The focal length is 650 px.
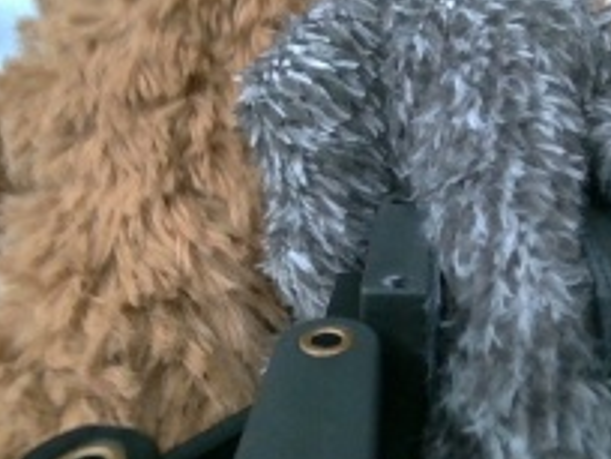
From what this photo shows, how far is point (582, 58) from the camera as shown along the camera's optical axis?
0.092 meters

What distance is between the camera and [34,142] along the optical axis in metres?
0.150

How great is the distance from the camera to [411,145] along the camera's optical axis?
0.305 feet

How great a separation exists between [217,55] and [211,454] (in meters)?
0.091

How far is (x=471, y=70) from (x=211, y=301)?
0.192 ft

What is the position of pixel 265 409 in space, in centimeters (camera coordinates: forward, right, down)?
(6.2, -0.3, 1.6)

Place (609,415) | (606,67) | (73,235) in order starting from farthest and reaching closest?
1. (73,235)
2. (606,67)
3. (609,415)

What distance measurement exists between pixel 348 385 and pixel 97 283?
0.074 metres

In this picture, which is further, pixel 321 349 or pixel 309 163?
pixel 309 163

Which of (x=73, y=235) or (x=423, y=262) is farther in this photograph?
(x=73, y=235)

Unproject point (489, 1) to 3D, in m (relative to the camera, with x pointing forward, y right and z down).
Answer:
(0.100, 0.030, -0.037)

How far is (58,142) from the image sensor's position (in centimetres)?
14.3

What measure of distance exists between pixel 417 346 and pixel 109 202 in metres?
0.073

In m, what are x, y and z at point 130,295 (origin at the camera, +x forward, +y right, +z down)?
(0.123, -0.030, 0.011)

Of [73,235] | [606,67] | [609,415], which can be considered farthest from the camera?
[73,235]

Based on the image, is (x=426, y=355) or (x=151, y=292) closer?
(x=426, y=355)

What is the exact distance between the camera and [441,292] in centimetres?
7.9

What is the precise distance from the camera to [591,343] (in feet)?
0.228

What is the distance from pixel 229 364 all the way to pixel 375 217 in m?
0.041

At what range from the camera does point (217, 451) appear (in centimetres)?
7.0

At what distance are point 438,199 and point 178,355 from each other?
0.055 metres

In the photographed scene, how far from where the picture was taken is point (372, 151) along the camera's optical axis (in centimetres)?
9.7

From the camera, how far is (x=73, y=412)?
107mm
